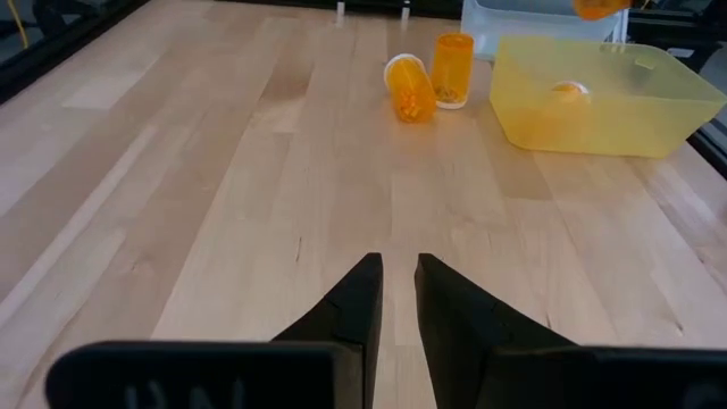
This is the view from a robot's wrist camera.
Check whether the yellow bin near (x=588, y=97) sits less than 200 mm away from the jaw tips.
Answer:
no
